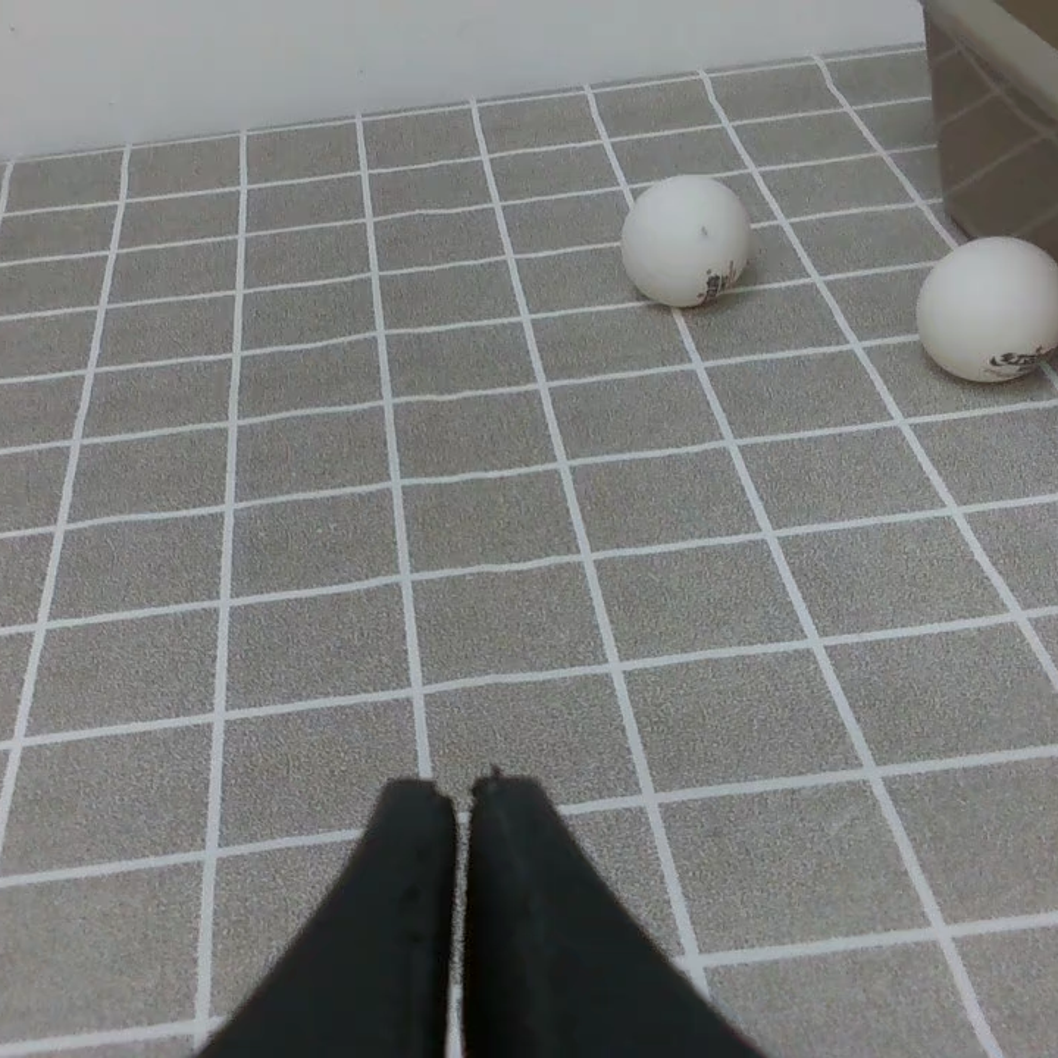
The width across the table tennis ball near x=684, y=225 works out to 1.5 inches.
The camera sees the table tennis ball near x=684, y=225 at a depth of 16.1 inches.
